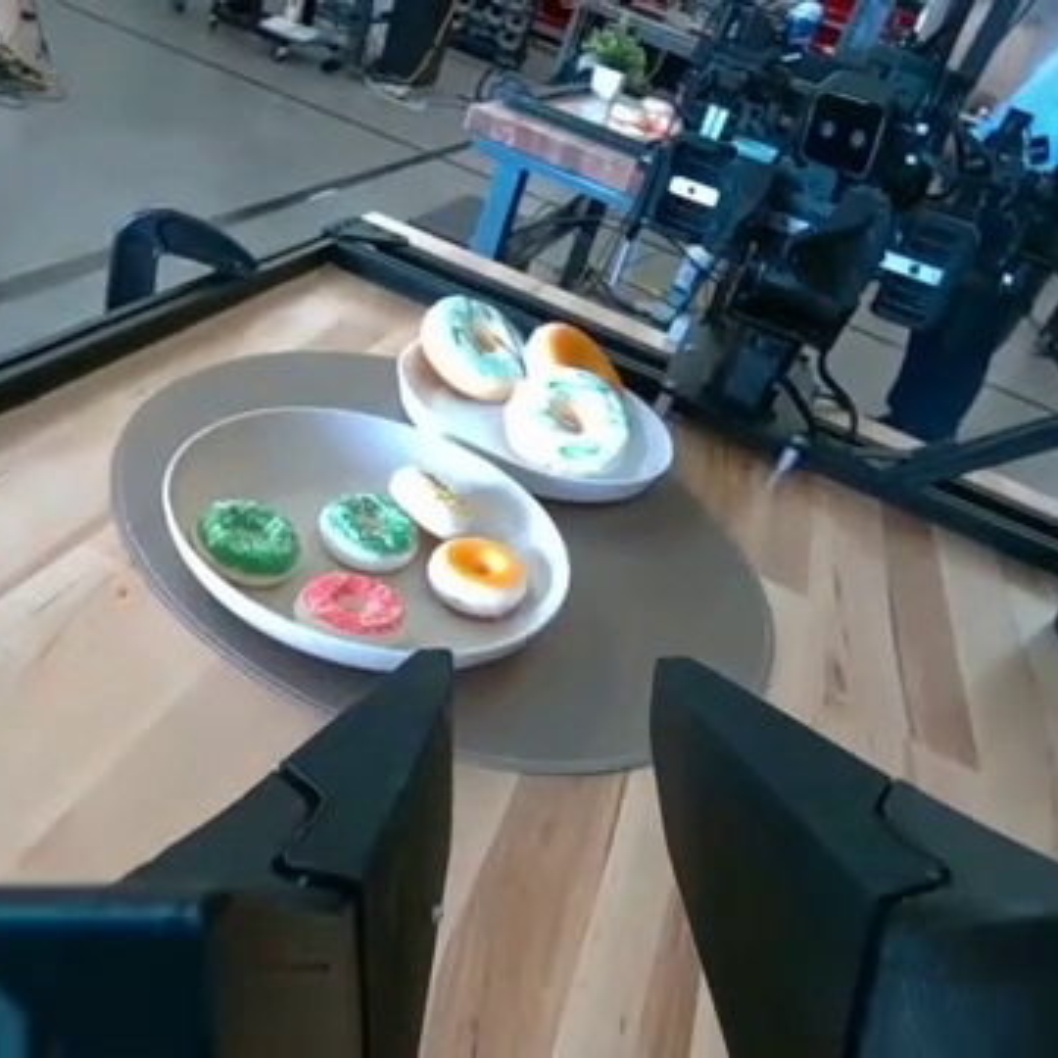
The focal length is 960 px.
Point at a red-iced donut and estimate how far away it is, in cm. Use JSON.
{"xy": [345, 601], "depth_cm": 41.8}
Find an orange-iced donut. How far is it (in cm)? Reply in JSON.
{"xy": [474, 571], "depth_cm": 46.7}
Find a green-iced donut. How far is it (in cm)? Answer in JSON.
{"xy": [248, 533], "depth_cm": 43.4}
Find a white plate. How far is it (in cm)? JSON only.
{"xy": [286, 456], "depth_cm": 51.3}
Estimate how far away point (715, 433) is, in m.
0.780
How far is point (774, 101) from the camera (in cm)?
57.9
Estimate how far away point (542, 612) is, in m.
0.446
